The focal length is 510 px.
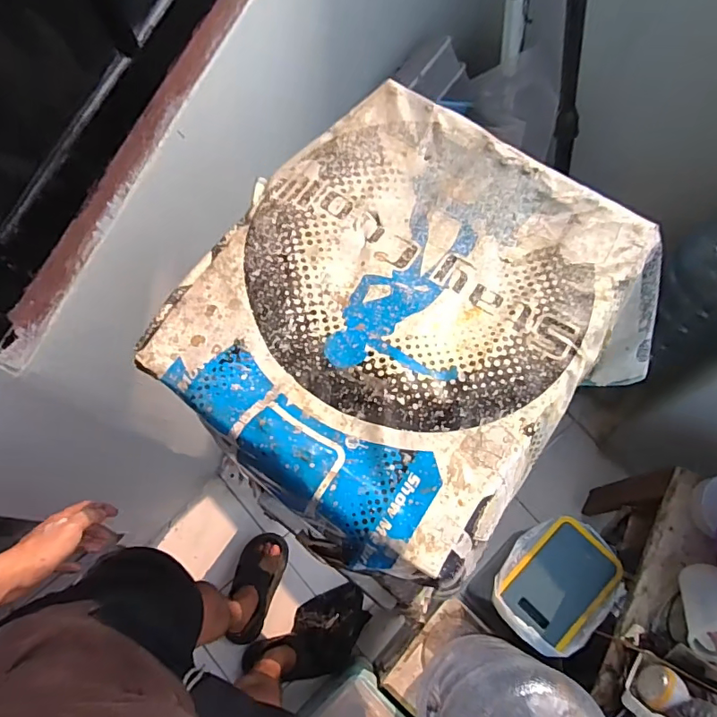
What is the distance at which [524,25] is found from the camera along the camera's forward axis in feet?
4.147

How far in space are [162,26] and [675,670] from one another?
4.079 ft

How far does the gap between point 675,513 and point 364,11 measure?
1.246 m

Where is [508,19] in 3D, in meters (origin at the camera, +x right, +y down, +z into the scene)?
(0.350, -0.769, 1.272)

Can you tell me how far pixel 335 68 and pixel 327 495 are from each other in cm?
110.2

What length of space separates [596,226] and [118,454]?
95.6 centimetres

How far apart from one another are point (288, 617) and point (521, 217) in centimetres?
112.4

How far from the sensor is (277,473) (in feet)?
1.457

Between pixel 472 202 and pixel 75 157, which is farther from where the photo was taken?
pixel 75 157

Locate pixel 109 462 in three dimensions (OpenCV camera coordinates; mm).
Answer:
(-505, 217, 1023)

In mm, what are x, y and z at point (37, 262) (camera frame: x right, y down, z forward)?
(-386, -110, 640)

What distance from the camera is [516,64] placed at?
131.3cm

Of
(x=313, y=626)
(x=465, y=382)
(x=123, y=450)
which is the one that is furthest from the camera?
(x=313, y=626)

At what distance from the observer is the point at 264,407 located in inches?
18.22

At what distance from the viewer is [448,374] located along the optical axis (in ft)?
1.564

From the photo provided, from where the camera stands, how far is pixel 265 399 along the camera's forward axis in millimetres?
467

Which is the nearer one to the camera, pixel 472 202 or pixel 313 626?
pixel 472 202

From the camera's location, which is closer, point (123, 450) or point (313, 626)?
point (123, 450)

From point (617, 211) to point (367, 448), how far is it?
359 mm

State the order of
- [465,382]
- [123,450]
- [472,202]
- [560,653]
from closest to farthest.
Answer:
[465,382], [472,202], [560,653], [123,450]

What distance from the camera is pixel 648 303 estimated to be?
0.589 meters

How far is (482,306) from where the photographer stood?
20.16 inches

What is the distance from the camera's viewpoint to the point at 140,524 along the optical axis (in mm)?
1272
